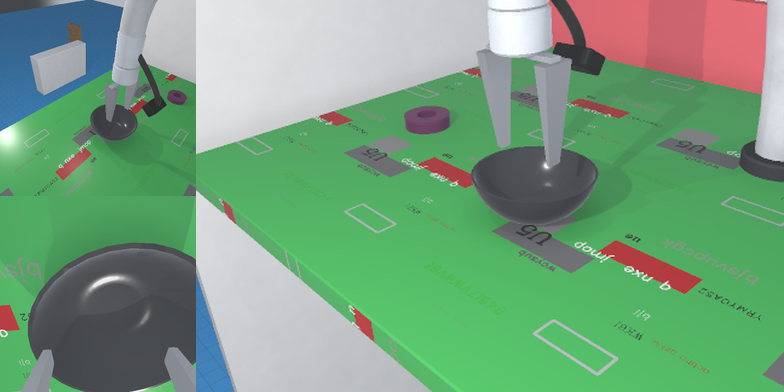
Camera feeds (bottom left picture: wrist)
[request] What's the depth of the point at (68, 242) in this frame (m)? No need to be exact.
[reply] 0.14 meters
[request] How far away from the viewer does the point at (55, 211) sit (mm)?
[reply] 127 millimeters
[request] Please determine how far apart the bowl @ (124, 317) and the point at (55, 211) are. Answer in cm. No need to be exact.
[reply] 11 centimeters
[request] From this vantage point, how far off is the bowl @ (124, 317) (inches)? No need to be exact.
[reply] 7 inches
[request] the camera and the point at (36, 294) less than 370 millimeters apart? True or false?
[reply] true
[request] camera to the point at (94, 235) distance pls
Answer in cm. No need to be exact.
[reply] 14 centimeters
